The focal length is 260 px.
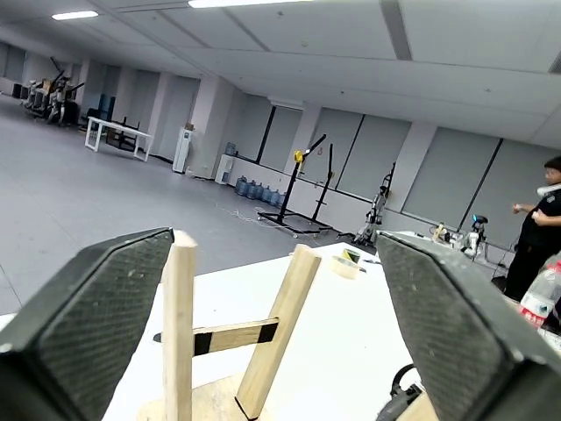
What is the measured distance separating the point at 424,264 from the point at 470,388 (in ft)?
0.089

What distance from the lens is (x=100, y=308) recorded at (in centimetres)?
6.1

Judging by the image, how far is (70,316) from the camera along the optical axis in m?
0.052

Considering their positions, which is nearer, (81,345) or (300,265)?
(81,345)

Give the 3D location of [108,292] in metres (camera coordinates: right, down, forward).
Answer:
(-0.041, 0.016, 0.064)

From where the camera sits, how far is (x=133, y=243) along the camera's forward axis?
0.076 m

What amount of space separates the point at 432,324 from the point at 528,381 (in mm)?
21

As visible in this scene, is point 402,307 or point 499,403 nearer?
point 499,403

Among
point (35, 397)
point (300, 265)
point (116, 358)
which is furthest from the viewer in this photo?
point (300, 265)

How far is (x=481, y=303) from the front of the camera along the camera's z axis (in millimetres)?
53

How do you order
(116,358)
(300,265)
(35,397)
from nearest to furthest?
1. (35,397)
2. (116,358)
3. (300,265)

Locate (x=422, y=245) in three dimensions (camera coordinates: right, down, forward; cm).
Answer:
(3.8, 0.6, 7.2)

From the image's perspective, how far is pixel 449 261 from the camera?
0.207 ft

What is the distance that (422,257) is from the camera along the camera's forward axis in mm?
68

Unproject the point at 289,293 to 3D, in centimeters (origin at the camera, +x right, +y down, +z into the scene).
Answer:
(0.9, 7.2, 27.6)

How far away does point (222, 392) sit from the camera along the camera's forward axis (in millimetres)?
337

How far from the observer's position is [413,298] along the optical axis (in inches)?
2.81

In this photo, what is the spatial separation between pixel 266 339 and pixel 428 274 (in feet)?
0.810

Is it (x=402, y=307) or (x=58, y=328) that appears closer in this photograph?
(x=58, y=328)

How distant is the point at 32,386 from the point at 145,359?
405 mm

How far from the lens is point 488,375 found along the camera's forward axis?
0.155 feet

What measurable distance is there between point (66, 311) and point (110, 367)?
0.021 metres
